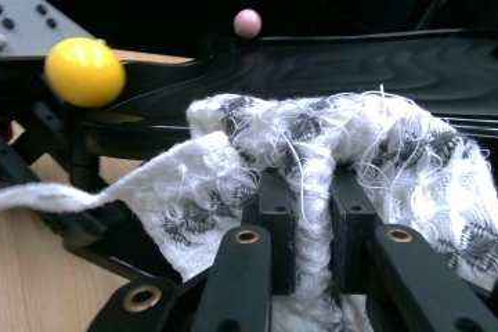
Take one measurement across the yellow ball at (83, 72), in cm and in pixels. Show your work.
Real size: about 3.3 cm
Opposite edges: (60, 96), (108, 48)
Size in pixels = sqrt((108 - 60)^2 + (96 - 48)^2) = 68 px
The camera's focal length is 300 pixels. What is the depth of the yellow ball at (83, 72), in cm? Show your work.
Distance = focal length * real size / size in pixels = 300 * 3.3 / 68 = 14.6 cm
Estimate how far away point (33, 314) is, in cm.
17.0
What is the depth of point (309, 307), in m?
0.082
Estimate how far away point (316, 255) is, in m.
0.082
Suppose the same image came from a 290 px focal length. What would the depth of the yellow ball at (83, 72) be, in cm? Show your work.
Distance = focal length * real size / size in pixels = 290 * 3.3 / 68 = 14.1 cm
